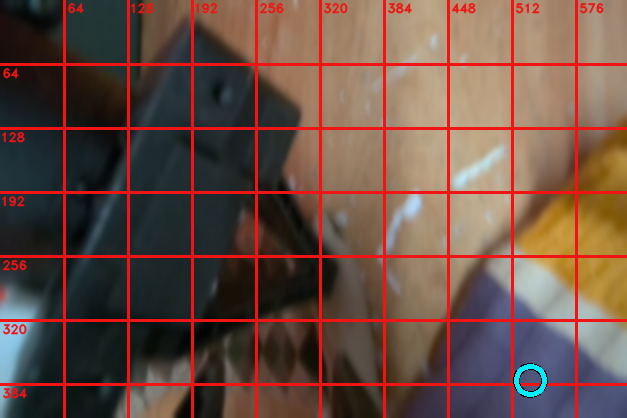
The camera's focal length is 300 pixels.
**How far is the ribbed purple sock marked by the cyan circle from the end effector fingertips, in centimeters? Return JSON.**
{"estimate_cm": 7.8}

